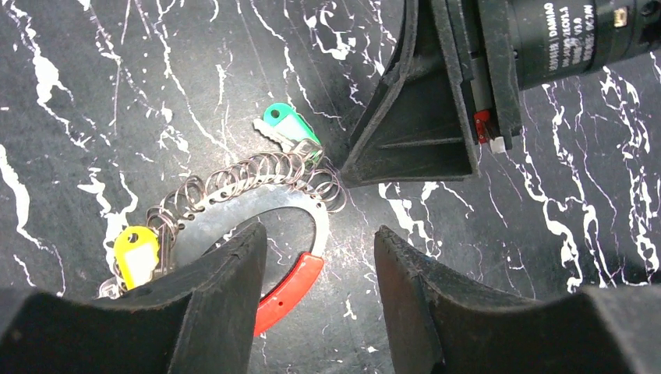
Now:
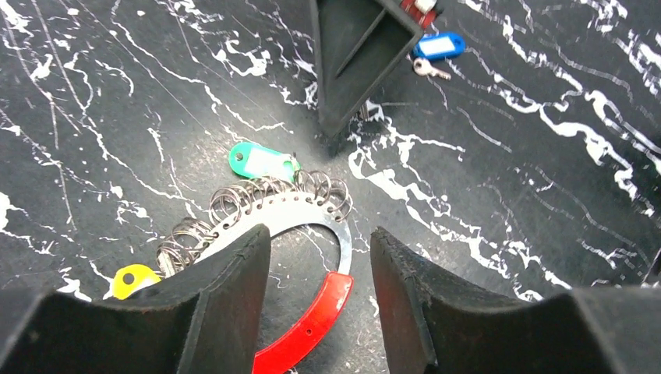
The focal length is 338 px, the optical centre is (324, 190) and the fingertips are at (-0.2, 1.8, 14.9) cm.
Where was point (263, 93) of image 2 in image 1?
[335, 79]
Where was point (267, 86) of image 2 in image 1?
[342, 74]
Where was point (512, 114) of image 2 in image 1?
[523, 196]
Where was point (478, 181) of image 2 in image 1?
[471, 240]
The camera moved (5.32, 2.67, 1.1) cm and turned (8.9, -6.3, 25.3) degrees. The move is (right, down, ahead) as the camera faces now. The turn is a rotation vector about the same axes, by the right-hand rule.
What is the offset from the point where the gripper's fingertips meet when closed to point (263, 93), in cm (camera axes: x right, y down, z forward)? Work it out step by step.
In image 1: (335, 79)
Lens distortion: small
With the camera's turn undone = (335, 79) rotated by (-8.9, 6.3, -25.3) degrees = (334, 131)
Shift in x = 334 - 263 = 71 px
Pixels from centre = 334 - 324 = 10 px
Depth = (focal length * move right - pixels from centre * move ahead) / shift = (338 * 5.32 - 10 * 1.1) / 71 = (1798.16 - 11) / 71 = 1787.16 / 71 = 25.2 cm
Right of the camera = (x - centre x) * depth / focal length = (263 - 324) * 25.2 / 338 = -4.5 cm
Down from the camera = (y - centre y) * depth / focal length = (93 - 190) * 25.2 / 338 = -7.2 cm
From the fingertips = (right, down, depth) - fingertips = (-4.5, -7.2, 25.2) - (-0.2, 1.8, 14.9) = (-4.3, -9.0, 10.3) cm
Would the fingertips close on that exact spot? no
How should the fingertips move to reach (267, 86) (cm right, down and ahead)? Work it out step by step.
In image 1: (342, 74)
Lens distortion: small
With the camera's turn undone = (342, 74) rotated by (-8.9, 6.3, -25.3) degrees = (338, 124)
Shift in x = 338 - 267 = 71 px
Pixels from centre = 338 - 324 = 14 px
Depth = (focal length * move right - pixels from centre * move ahead) / shift = (338 * 5.32 - 14 * 1.1) / 71 = (1798.16 - 15.4) / 71 = 1782.76 / 71 = 25.1 cm
Right of the camera = (x - centre x) * depth / focal length = (267 - 324) * 25.1 / 338 = -4.2 cm
Down from the camera = (y - centre y) * depth / focal length = (86 - 190) * 25.1 / 338 = -7.7 cm
From the fingertips = (right, down, depth) - fingertips = (-4.2, -7.7, 25.1) - (-0.2, 1.8, 14.9) = (-4.0, -9.5, 10.2) cm
Would the fingertips close on that exact spot? no
